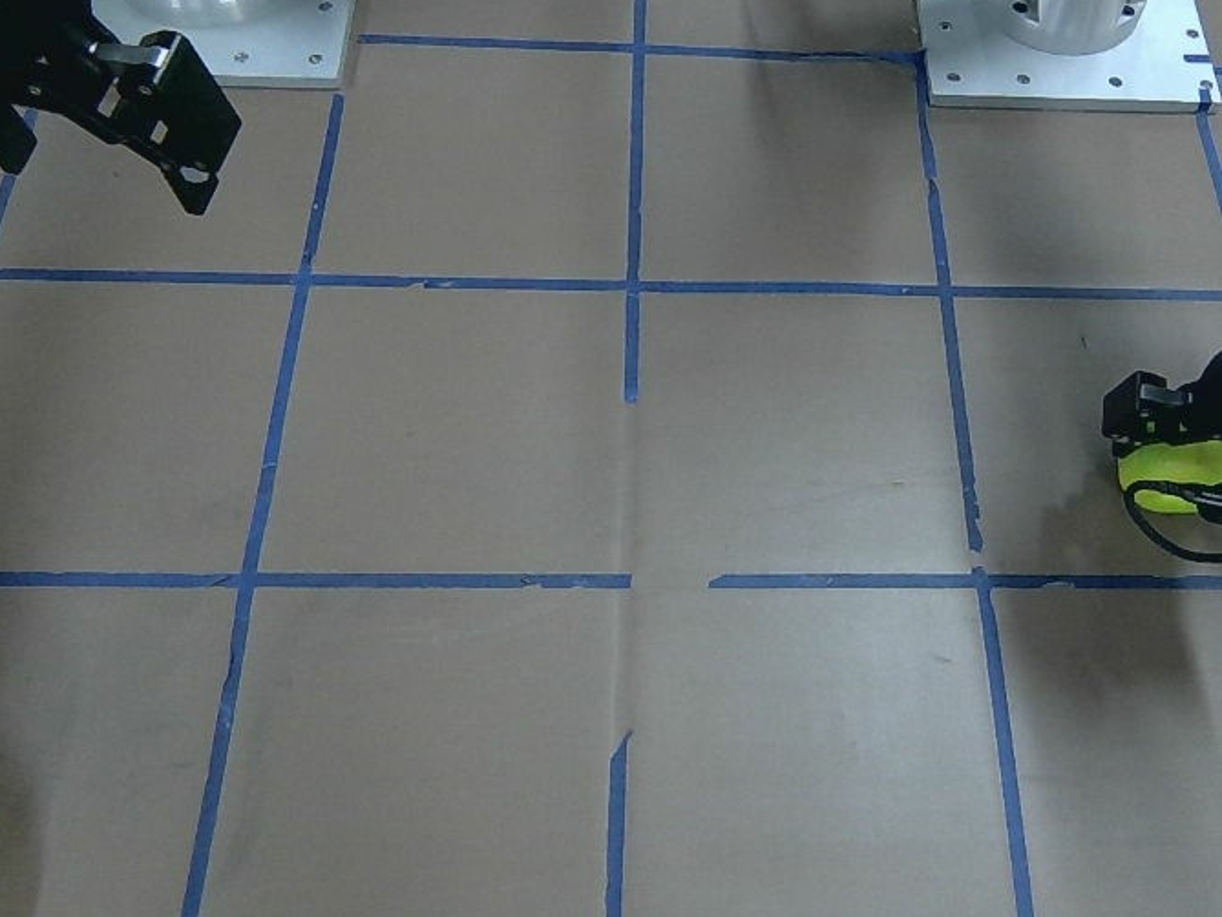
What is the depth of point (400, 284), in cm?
96.1
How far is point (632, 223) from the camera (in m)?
0.995
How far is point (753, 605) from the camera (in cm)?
84.5
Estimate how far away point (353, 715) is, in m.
0.800
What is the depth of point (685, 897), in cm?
75.2
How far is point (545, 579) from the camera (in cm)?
84.9
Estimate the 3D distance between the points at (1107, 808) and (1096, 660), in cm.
9.4
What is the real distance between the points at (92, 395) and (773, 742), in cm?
53.8
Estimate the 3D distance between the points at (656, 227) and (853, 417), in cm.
22.2
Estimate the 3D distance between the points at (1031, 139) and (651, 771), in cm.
60.1
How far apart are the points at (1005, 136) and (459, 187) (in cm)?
45.1
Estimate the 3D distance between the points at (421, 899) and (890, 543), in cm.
37.2
